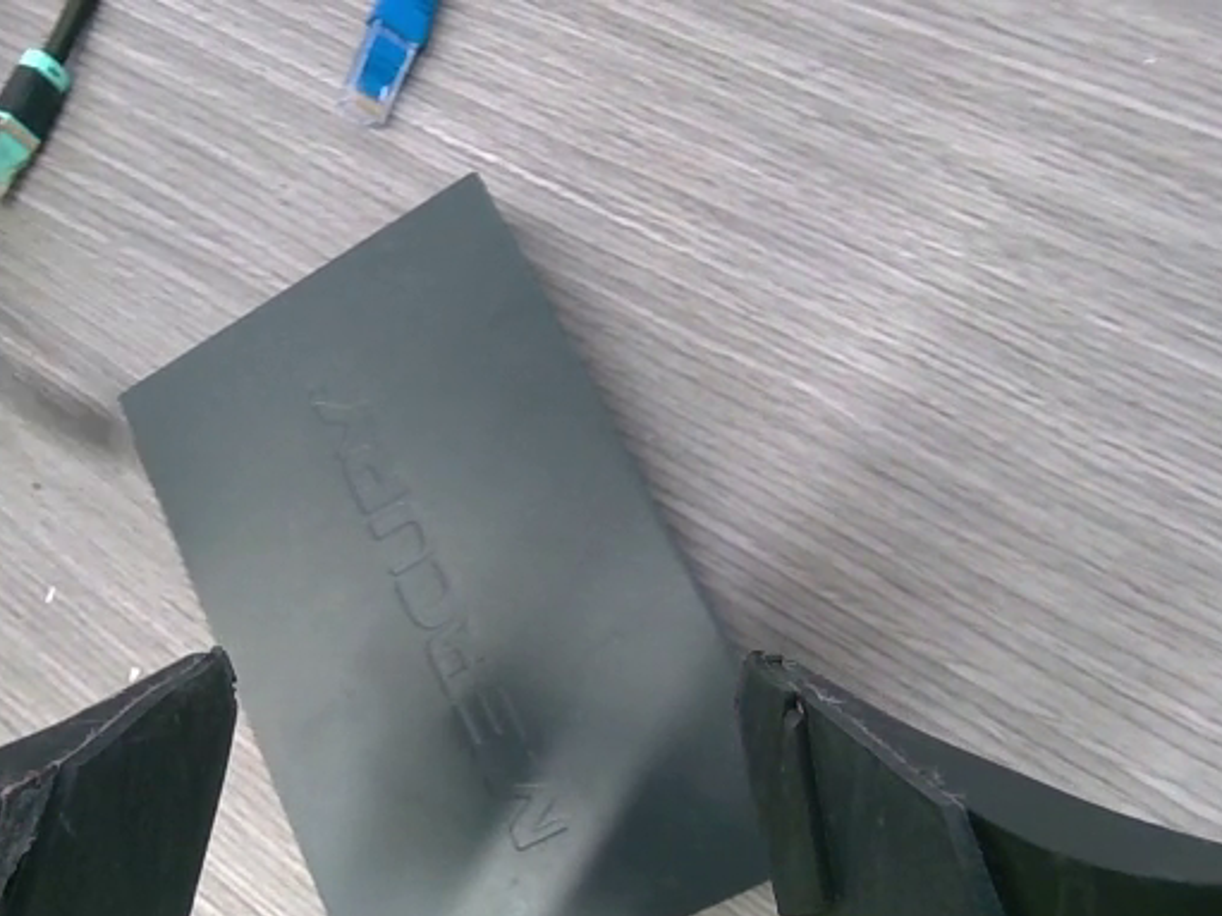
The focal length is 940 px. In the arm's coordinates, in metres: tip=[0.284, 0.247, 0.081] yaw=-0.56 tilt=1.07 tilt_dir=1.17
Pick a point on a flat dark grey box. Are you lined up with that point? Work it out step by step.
Flat dark grey box: at (455, 623)
Going straight down, the gripper lands at: (543, 696)
Offset right in the picture ≈ -0.018 m
Offset up in the picture ≈ 0.015 m
Picture right, in the arm's axes = (cos(yaw), sin(yaw)) = (cos(-0.56), sin(-0.56)) = (0.847, -0.531)
Picture up, in the arm's axes = (-sin(yaw), cos(yaw)) = (0.531, 0.847)
Move = offset right × picture right + offset up × picture up = -0.018 × (0.847, -0.531) + 0.015 × (0.531, 0.847) = (-0.007, 0.022) m
Target = tip + move = (0.284, 0.247) + (-0.007, 0.022) = (0.277, 0.269) m
Length of the move = √((-0.007)² + 0.022²) = 0.023 m
Lined up (within 0.02 m)? 0.023 ≥ 0.02, so no
